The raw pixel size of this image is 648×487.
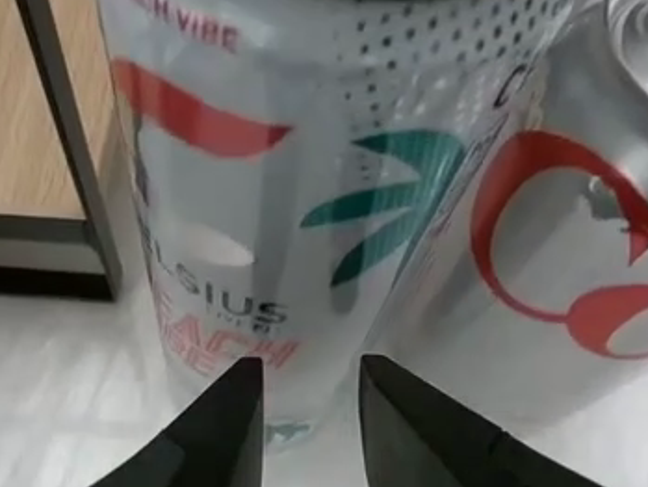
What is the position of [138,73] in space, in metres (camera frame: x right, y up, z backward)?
(-0.021, 0.019, -0.067)

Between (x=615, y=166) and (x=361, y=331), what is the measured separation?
2.05 inches

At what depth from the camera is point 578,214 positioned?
0.373 ft

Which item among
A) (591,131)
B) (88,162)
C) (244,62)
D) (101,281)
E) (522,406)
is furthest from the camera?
(101,281)

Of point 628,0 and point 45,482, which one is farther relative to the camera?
point 45,482

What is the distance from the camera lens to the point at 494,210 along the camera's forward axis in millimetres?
131

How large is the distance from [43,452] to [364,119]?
154mm

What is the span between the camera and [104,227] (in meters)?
0.168

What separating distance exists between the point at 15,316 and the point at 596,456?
7.59 inches

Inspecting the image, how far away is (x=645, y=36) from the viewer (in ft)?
0.364

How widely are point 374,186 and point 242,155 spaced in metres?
0.017

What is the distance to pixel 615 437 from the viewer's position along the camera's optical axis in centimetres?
20.1

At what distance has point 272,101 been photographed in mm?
61

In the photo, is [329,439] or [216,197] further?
[329,439]

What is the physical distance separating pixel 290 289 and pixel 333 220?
0.058 ft

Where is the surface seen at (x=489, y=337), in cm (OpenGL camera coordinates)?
(3.9, -2.3, -14.9)

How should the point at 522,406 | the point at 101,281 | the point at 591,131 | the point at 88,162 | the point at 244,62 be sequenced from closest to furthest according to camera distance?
the point at 244,62 → the point at 591,131 → the point at 88,162 → the point at 522,406 → the point at 101,281

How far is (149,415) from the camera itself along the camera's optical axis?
178mm

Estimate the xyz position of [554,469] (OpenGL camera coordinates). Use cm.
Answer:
(2.5, -2.5, -6.7)

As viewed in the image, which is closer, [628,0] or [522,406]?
[628,0]

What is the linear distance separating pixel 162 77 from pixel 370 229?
0.034 m

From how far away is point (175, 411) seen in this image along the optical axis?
0.180 metres

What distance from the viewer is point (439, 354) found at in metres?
0.173
